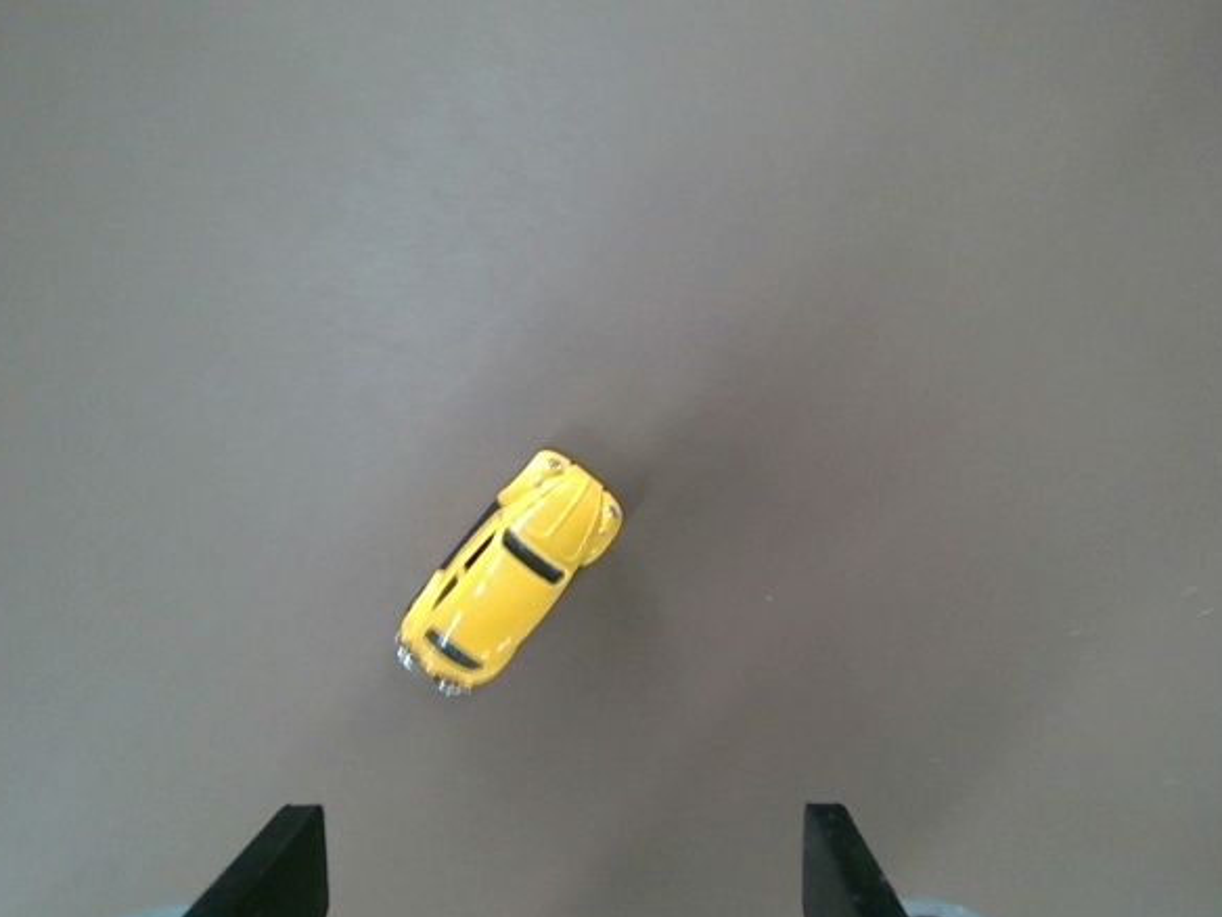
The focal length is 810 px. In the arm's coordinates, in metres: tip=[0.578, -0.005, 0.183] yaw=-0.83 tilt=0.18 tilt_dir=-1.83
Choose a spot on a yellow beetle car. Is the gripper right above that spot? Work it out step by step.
Yellow beetle car: pixel (553, 522)
Spot straight below the gripper: (550, 569)
Gap right in the picture ≈ 0.003 m
Gap up in the picture ≈ 0.018 m
Picture right, in the arm's axes = (cos(yaw), sin(yaw)) = (cos(-0.83), sin(-0.83)) = (0.675, -0.738)
Picture up, in the arm's axes = (-sin(yaw), cos(yaw)) = (0.738, 0.675)
Move = gap right * picture right + gap up * picture up = 0.003 * (0.675, -0.738) + 0.018 * (0.738, 0.675) = (0.015, 0.010) m
Goal = tip + move = (0.578, -0.005) + (0.015, 0.010) = (0.593, 0.005) m
Length of the move = sqrt(0.015^2 + 0.010^2) = 0.018 m
Lined up (within 0.02 m)? 0.018 < 0.02, so yes
